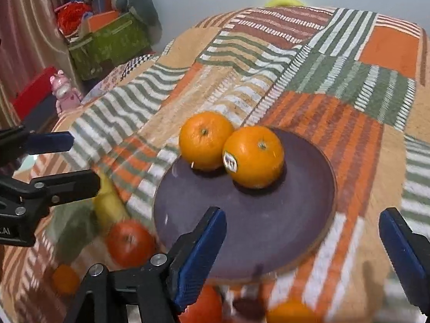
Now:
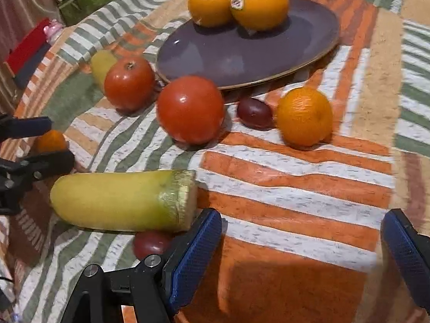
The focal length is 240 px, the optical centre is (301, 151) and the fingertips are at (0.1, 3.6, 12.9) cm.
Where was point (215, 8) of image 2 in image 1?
[207, 156]
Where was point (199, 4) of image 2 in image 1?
[189, 149]
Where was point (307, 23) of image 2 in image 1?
[303, 185]
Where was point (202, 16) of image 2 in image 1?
[194, 161]
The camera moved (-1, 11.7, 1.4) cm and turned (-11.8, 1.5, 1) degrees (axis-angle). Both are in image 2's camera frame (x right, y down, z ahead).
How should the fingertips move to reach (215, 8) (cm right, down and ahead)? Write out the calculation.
Same point in image 1: (207, 156)
Lens distortion: too large to triangulate
Depth by eye: about 21.7 cm
Right of the camera: about -9.5 cm
Down from the camera: about -15.6 cm
Offset = (right, down, depth) - fingertips = (-9.5, -15.6, 21.7) - (0.1, 3.6, 12.9) = (-9.6, -19.2, 8.8) cm
If I closed now, would that point be between the fingertips? no
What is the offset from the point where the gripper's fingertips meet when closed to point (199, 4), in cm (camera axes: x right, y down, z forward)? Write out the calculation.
Same point in image 1: (189, 149)
Lens distortion: too large to triangulate
Depth by eye: about 21.3 cm
Right of the camera: about -11.4 cm
Down from the camera: about -16.4 cm
Offset = (right, down, depth) - fingertips = (-11.4, -16.4, 21.3) - (0.1, 3.6, 12.9) = (-11.5, -20.0, 8.4) cm
If I closed now, would that point be between the fingertips? no
